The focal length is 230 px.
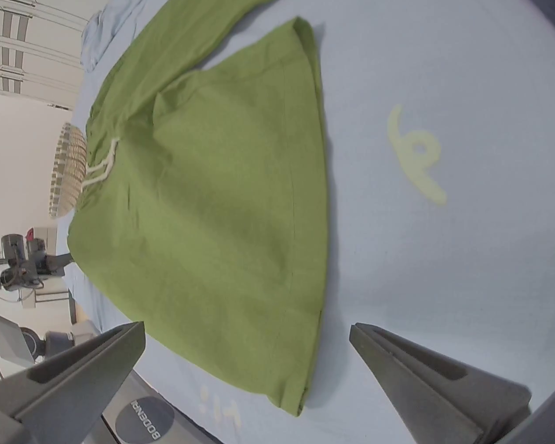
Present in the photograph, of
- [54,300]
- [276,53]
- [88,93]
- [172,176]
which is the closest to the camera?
[276,53]

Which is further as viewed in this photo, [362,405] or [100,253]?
[100,253]

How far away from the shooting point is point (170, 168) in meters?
0.20

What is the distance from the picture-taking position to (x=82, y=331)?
36.1cm

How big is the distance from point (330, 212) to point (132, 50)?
1.595ft

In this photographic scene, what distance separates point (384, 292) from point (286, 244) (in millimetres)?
60

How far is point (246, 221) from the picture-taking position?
0.15m

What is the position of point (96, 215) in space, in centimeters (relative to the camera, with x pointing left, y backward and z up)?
(30.3, -30.9, 1.0)

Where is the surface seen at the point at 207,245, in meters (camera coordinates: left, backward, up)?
(0.053, -0.167, -0.018)

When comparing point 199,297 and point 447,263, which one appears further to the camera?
point 199,297

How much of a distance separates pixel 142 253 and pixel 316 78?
0.23 meters

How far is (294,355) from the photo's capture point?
0.395 feet

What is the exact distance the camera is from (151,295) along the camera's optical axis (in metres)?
0.19

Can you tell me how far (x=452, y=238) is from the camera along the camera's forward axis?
0.09 m

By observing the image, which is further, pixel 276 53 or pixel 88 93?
pixel 88 93

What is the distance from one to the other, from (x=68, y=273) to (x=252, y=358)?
2.582 ft

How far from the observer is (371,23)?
11.0cm

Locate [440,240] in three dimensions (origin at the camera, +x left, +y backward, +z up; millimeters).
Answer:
(-75, -94, -9)

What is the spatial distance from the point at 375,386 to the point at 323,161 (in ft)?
0.41

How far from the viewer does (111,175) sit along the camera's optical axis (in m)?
0.30

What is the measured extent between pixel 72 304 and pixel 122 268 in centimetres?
372.2

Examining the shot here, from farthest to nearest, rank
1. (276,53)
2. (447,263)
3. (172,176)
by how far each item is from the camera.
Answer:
(172,176)
(276,53)
(447,263)

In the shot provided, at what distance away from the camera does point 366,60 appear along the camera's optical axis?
114mm
